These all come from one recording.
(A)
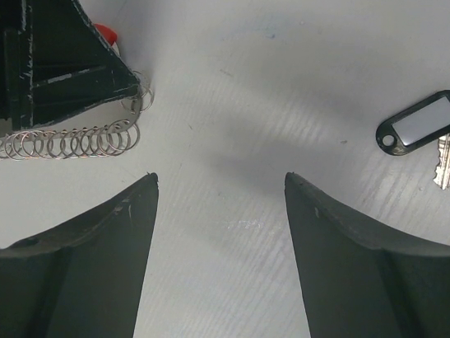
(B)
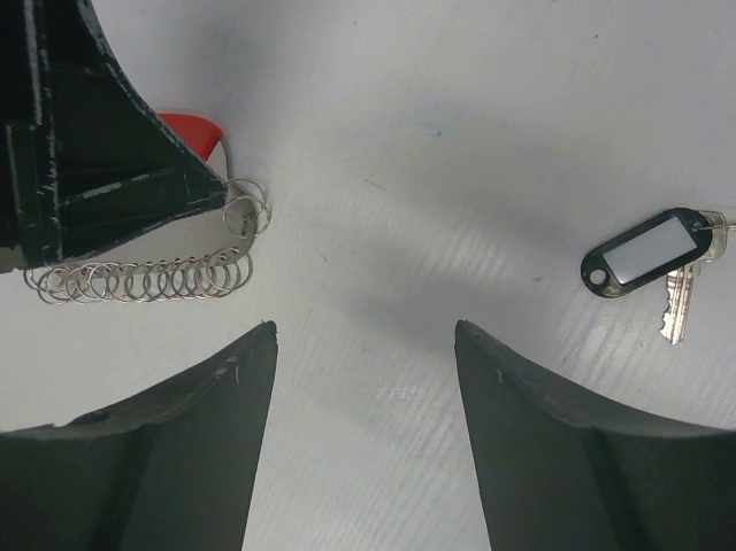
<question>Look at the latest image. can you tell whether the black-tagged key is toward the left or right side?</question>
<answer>right</answer>
